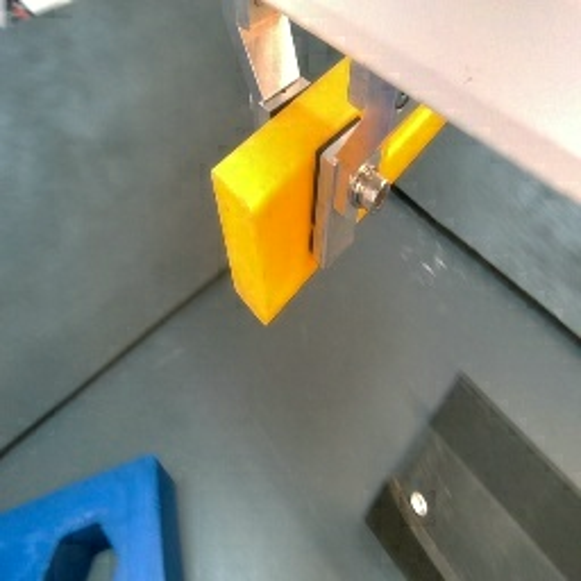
<question>For this image, determine the depth of the spot at pixel (x=255, y=430).</question>
<answer>Close to 289 mm.</answer>
<question>Say which is more distant from the camera: the spot at pixel (x=271, y=327) or the spot at pixel (x=416, y=169).</question>
<answer>It's the spot at pixel (x=416, y=169).</answer>
<question>Tell me: the spot at pixel (x=461, y=219) or the spot at pixel (x=80, y=473), which is nearer the camera?</question>
<answer>The spot at pixel (x=80, y=473) is in front.</answer>
